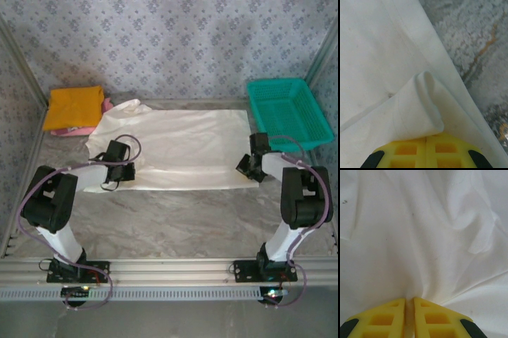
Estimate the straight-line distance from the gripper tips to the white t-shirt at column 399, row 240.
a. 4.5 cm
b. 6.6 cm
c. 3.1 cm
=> a. 4.5 cm
